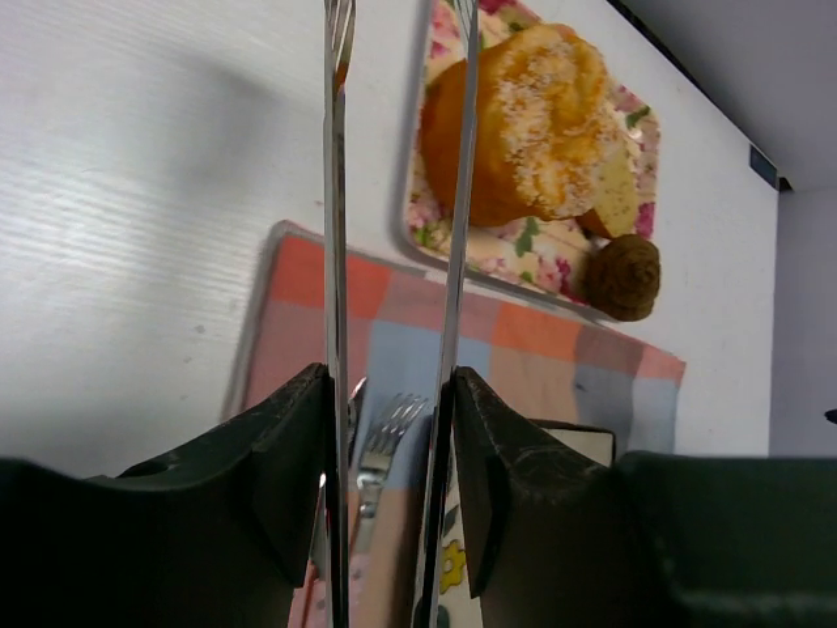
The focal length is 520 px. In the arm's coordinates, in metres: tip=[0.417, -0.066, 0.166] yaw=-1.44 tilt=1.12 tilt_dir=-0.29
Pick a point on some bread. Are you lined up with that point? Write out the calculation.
Bread: at (547, 130)
Where the gripper would land if lowered straight down: (218, 369)
Gap right in the image ≈ 0.152 m
Gap up in the image ≈ 0.136 m
Image right, in the arm's axes = (cos(yaw), sin(yaw)) = (cos(-1.44), sin(-1.44)) = (0.130, -0.991)
Image up, in the arm's axes = (-sin(yaw), cos(yaw)) = (0.991, 0.130)
Move = gap right × image right + gap up × image up = 0.152 × (0.130, -0.991) + 0.136 × (0.991, 0.130) = (0.155, -0.133) m
Goal = tip + move = (0.417, -0.066) + (0.155, -0.133) = (0.572, -0.199) m
Distance to move = √(0.155² + (-0.133)²) = 0.204 m
Lined up (within 0.02 m)? 0.204 ≥ 0.02, so no
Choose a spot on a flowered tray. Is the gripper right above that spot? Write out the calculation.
Flowered tray: at (532, 254)
Where the gripper would land if lowered straight down: (218, 369)
Gap right in the image ≈ 0.242 m
Gap up in the image ≈ 0.088 m
Image right, in the arm's axes = (cos(yaw), sin(yaw)) = (cos(-1.44), sin(-1.44)) = (0.130, -0.991)
Image up, in the arm's axes = (-sin(yaw), cos(yaw)) = (0.991, 0.130)
Move = gap right × image right + gap up × image up = 0.242 × (0.130, -0.991) + 0.088 × (0.991, 0.130) = (0.119, -0.228) m
Goal = tip + move = (0.417, -0.066) + (0.119, -0.228) = (0.536, -0.294) m
Distance to move = √(0.119² + (-0.228)²) = 0.257 m
Lined up (within 0.02 m)? 0.257 ≥ 0.02, so no
